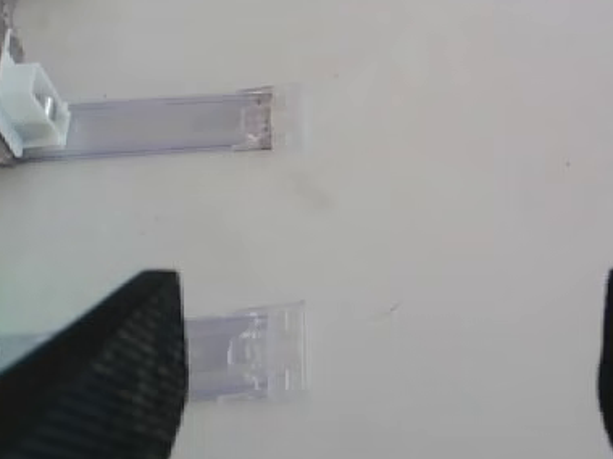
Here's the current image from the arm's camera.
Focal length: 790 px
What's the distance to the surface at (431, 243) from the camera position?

Approximately 35.7 cm.

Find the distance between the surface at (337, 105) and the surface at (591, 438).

Approximately 20.0 cm.

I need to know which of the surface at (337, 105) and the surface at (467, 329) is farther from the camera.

The surface at (337, 105).

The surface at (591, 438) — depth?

Approximately 30.6 cm.

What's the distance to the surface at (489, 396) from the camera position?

Approximately 31.8 cm.

